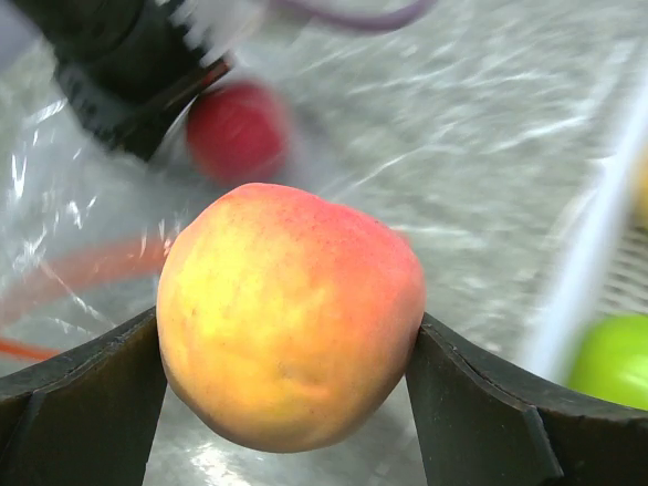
Split the photo with one vertical cut so the red fruit at (239, 124) and the green fruit at (609, 371) land in different parts: is the red fruit at (239, 124) in the right or left part? left
To set a cup down as far from the green fruit at (609, 371) as possible, which side of the image should it go on, right or left? left
